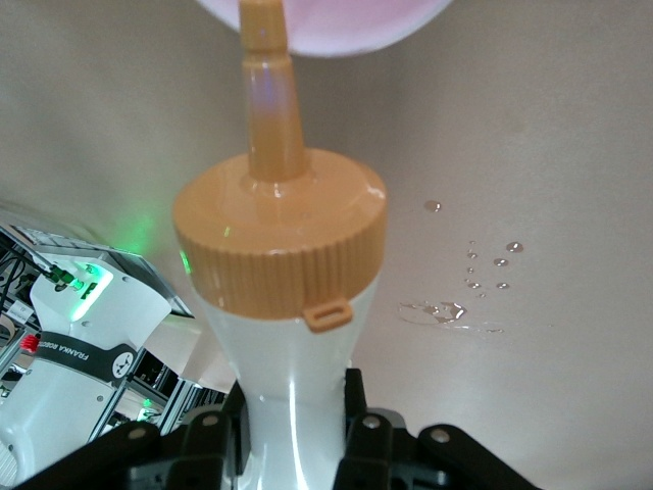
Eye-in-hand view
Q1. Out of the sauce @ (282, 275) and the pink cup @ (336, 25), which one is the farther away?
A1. the pink cup

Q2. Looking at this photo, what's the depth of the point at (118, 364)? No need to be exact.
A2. 552 millimetres

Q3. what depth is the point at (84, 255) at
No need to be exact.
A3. 595 millimetres

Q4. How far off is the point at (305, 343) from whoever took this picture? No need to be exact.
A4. 87 millimetres

